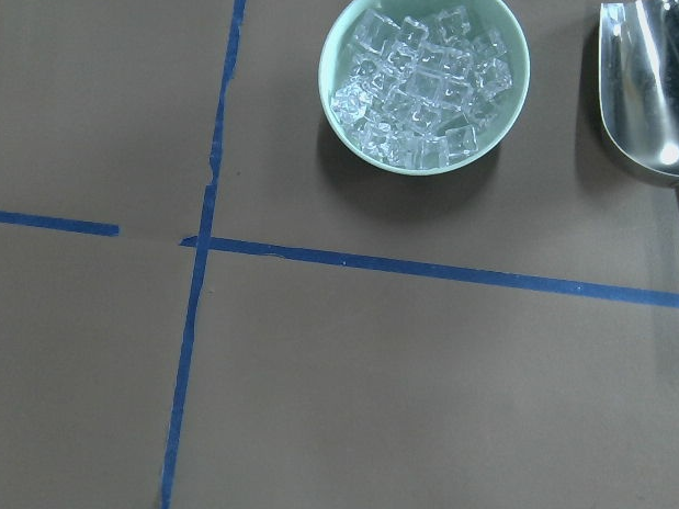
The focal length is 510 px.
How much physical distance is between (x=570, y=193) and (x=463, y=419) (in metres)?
0.182

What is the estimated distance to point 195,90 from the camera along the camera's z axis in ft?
1.346

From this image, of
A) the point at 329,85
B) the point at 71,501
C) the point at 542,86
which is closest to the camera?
the point at 329,85

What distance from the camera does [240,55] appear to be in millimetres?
407

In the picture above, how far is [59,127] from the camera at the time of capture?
16.65 inches

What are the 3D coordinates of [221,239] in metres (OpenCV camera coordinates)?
(-0.094, -0.012, 0.400)

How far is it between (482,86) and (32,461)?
0.451 m

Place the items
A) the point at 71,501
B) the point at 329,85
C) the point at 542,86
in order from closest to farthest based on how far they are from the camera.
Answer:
the point at 329,85 → the point at 542,86 → the point at 71,501

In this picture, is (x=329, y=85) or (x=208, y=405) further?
(x=208, y=405)

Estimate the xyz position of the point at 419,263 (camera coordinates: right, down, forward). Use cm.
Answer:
(6.0, 0.7, 38.1)

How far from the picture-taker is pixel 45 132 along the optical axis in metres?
0.424

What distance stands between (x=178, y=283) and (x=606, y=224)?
325mm

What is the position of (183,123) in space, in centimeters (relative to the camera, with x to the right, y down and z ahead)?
(-12.6, -10.6, 41.0)

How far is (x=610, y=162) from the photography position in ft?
1.207

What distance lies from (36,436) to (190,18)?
1.190 ft

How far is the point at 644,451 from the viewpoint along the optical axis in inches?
13.91

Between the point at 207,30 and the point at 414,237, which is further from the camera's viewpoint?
the point at 207,30

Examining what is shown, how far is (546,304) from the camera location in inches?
14.47

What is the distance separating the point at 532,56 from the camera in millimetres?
380

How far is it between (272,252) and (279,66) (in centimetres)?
14.9

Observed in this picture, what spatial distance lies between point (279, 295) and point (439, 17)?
0.232m

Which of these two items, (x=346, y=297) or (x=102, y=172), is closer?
(x=346, y=297)

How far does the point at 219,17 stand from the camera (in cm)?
41.1
